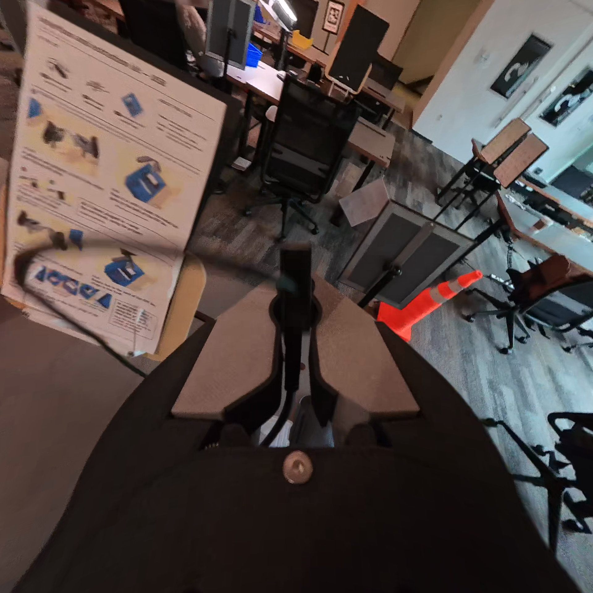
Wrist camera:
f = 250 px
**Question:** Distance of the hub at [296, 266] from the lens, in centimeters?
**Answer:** About 10.3 cm

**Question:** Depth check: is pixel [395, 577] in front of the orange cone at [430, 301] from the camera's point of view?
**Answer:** Yes

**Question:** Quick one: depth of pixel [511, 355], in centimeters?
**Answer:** About 224.9 cm

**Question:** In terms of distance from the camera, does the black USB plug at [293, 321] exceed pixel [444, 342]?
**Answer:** No

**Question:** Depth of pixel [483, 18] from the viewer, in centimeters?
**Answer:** About 416.6 cm

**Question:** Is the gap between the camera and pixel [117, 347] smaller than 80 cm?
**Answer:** Yes

